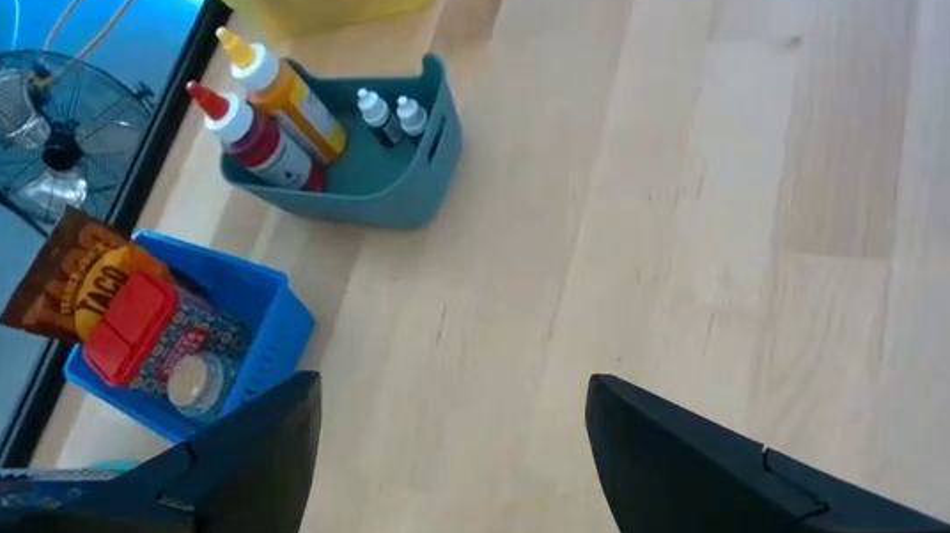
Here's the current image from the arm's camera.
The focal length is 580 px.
Operator: Straight-line distance, gripper fingertips to the brown taco packet at (66, 284) in metres?
Robot: 0.317 m
Operator: For alignment with the red-lidded tub at (132, 328), would you move the gripper left or right?
Robot: left
Operator: Report the depth value at the red-lidded tub at (132, 328). Answer in metres.
Robot: 0.334 m
